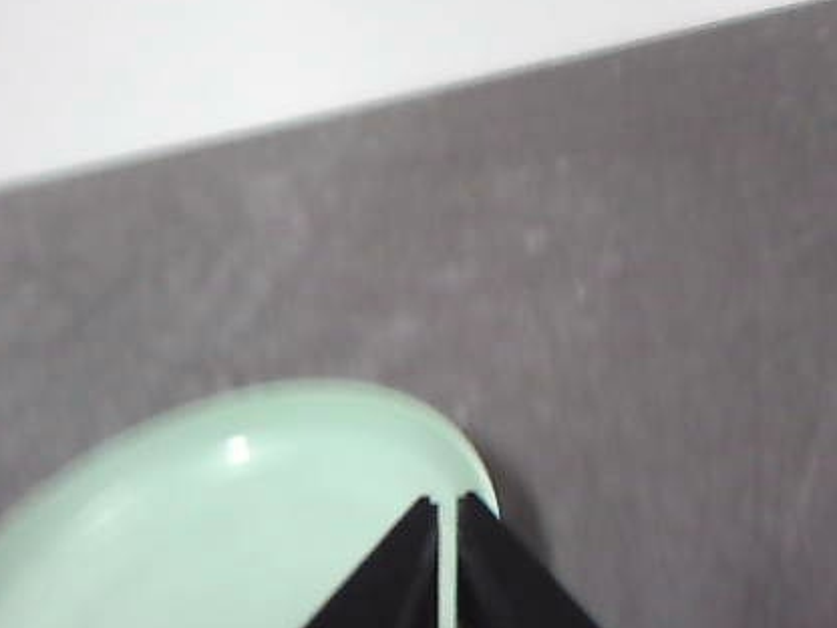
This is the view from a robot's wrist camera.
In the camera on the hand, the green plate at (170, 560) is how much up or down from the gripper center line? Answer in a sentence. Nudge it 13.5cm down.
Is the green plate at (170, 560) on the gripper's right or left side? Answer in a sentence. I'm going with left.
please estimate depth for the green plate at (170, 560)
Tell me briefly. 33.3cm, roughly.
